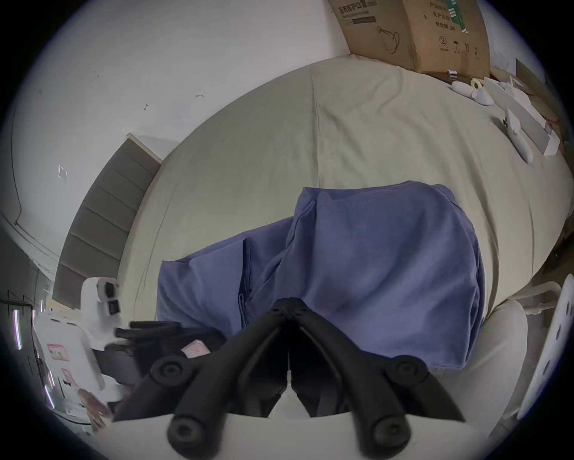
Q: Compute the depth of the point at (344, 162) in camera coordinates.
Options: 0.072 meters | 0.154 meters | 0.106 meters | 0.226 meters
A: 0.226 meters
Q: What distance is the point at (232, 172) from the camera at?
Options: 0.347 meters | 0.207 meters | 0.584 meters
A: 0.347 meters
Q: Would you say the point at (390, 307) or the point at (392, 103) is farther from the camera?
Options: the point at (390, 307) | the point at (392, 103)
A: the point at (392, 103)
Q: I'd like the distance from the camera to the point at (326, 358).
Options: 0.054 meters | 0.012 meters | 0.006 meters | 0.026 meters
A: 0.054 meters
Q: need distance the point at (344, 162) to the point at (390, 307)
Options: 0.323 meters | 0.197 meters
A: 0.197 meters
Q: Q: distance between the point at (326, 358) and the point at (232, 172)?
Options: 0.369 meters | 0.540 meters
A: 0.369 meters
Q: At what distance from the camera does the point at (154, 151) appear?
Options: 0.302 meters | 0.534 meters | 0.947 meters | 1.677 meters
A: 0.947 meters
